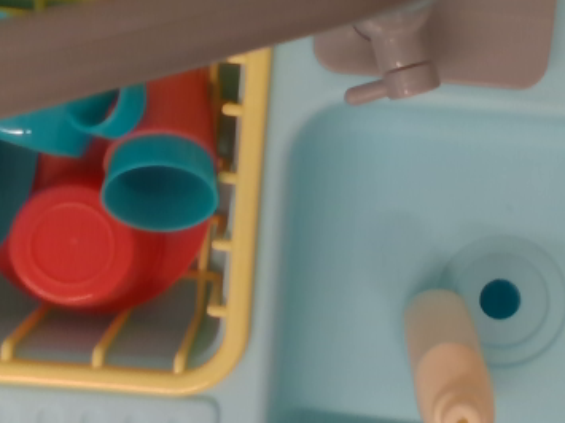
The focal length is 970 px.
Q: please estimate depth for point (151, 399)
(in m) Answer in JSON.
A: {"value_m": 0.374}
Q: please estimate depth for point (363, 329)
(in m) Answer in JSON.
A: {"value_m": 0.432}
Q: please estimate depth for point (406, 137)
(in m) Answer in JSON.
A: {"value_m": 0.420}
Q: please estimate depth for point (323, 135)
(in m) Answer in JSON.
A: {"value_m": 0.414}
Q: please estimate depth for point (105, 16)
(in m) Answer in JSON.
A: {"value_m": 0.184}
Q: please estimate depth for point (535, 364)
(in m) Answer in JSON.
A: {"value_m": 0.432}
